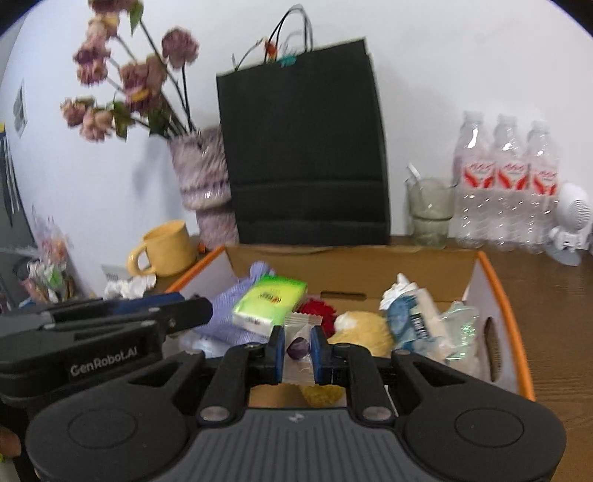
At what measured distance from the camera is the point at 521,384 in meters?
0.12

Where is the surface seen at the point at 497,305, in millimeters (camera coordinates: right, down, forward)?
(170, 32, 189)

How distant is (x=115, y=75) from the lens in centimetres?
52.7

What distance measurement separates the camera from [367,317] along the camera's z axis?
225 millimetres

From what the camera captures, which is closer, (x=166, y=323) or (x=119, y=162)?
(x=166, y=323)

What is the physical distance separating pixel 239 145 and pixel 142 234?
59.7 centimetres

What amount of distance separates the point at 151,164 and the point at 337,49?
58.7cm

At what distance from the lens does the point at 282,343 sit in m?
0.12

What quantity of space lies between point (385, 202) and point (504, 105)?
28.2cm

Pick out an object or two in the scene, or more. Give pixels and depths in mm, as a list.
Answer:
- candy (298, 347): 126 mm

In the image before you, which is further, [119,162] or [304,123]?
[119,162]

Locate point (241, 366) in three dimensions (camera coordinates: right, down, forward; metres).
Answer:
(-0.017, 0.030, 0.079)

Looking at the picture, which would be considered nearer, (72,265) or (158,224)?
(158,224)

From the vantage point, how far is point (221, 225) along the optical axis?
1.692 feet

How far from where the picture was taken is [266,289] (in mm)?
259

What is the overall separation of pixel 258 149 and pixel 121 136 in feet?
0.92

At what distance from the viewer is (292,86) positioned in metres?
0.33

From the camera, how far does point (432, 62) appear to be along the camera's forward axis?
1.017 feet
